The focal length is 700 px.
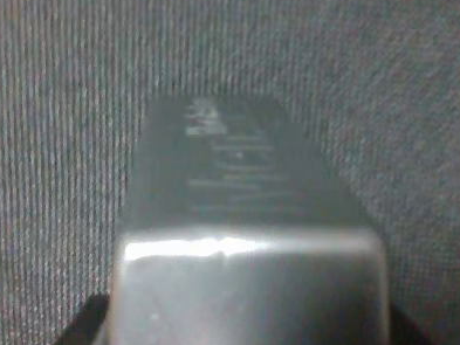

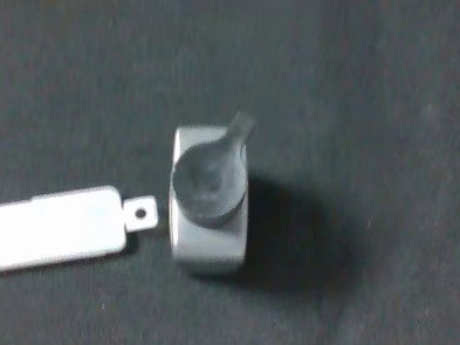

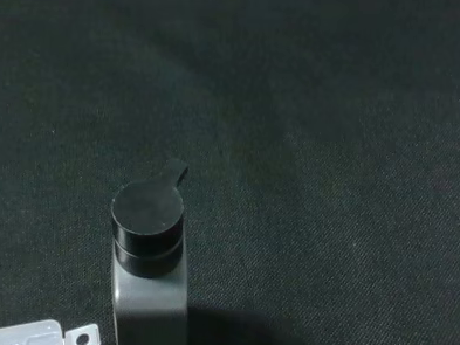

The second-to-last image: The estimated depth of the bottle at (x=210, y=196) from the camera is 0.283 m.
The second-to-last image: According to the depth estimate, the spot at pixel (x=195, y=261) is 0.325 m from the camera.
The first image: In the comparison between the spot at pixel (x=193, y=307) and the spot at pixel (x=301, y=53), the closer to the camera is the spot at pixel (x=193, y=307).
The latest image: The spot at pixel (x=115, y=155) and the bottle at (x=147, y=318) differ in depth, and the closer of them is the bottle at (x=147, y=318).
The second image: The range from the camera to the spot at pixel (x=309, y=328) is 0.406 m.
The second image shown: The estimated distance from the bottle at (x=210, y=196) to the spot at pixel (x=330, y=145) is 0.162 m.
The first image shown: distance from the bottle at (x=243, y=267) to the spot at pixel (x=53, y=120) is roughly 0.127 m
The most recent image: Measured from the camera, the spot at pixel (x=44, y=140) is 0.507 m away.
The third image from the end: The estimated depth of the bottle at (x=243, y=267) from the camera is 0.091 m.
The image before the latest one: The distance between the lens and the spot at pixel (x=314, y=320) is 0.407 m.
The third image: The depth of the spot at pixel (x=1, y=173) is 0.483 m.
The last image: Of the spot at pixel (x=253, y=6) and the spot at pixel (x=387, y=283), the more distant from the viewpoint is the spot at pixel (x=253, y=6).
